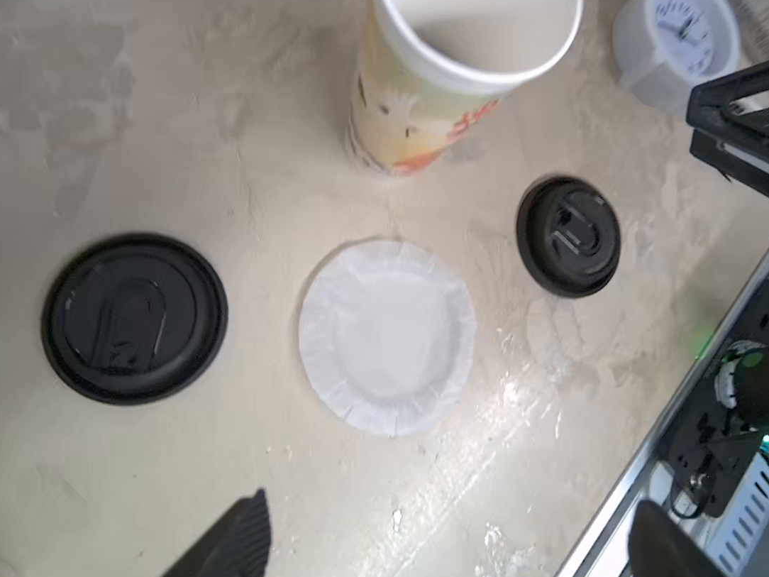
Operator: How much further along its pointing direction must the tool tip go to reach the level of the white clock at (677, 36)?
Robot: Around 388 mm
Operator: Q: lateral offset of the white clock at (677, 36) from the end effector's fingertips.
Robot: Right 197 mm
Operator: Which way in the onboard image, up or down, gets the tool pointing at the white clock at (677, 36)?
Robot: Up
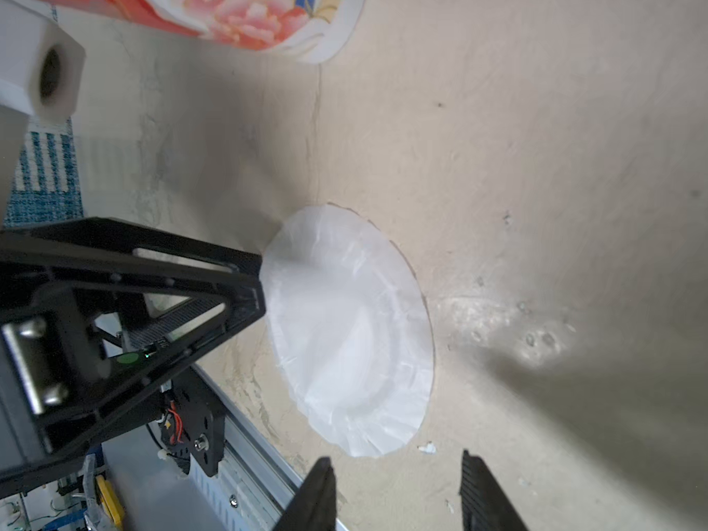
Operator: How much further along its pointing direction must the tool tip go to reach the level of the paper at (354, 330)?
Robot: Around 73 mm
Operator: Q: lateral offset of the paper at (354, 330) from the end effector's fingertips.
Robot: Left 22 mm
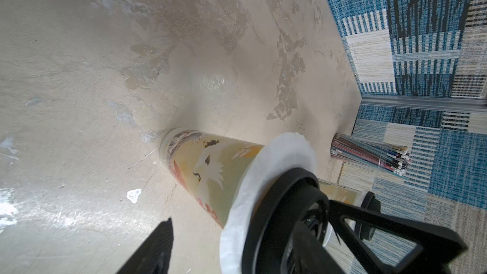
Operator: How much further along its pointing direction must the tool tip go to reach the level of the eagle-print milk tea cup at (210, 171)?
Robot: Around 63 mm
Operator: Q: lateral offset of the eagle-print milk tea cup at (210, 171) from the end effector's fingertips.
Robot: Left 19 mm
